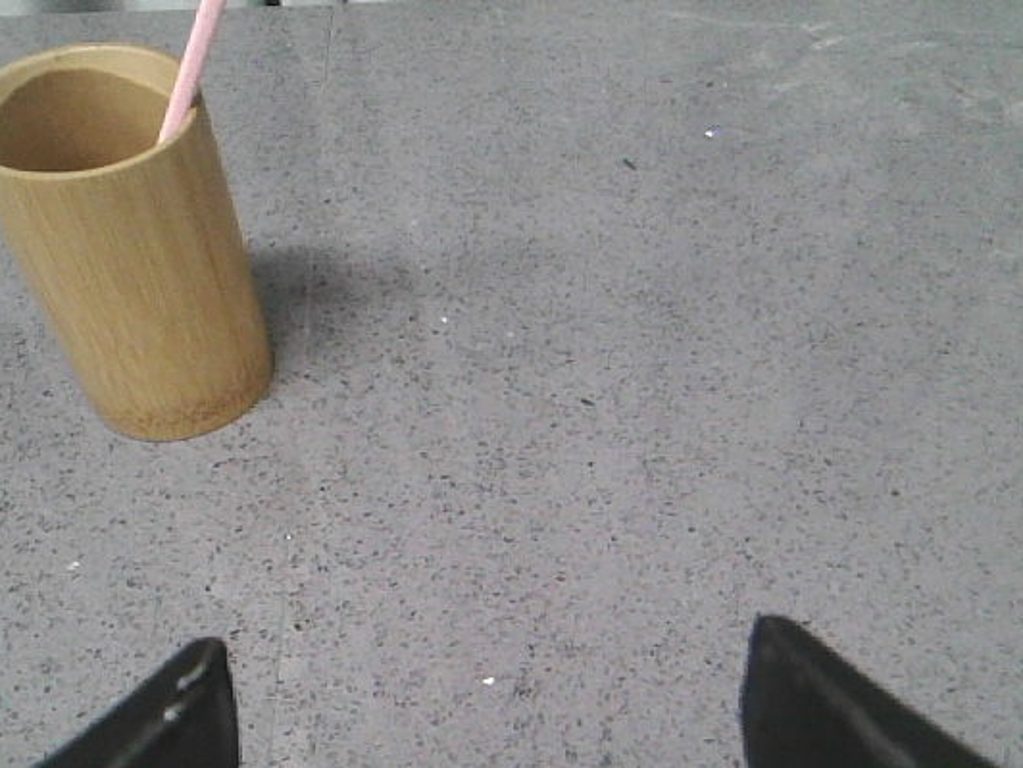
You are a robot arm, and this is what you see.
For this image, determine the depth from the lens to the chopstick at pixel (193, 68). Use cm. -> The distance from the camera to the chopstick at pixel (193, 68) is 30.2 centimetres.
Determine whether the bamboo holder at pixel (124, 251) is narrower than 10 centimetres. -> yep
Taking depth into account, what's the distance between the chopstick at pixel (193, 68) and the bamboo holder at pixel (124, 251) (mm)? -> The estimated distance from the bamboo holder at pixel (124, 251) to the chopstick at pixel (193, 68) is 62 millimetres.
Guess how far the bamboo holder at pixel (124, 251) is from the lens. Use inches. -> In camera coordinates, the bamboo holder at pixel (124, 251) has a depth of 12.3 inches.
